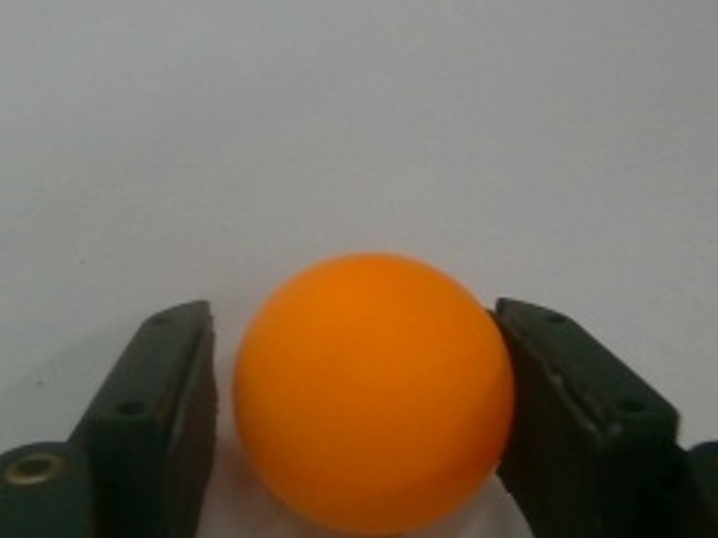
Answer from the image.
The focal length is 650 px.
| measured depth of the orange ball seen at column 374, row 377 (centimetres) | 7 |
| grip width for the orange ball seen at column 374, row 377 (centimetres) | 3 |
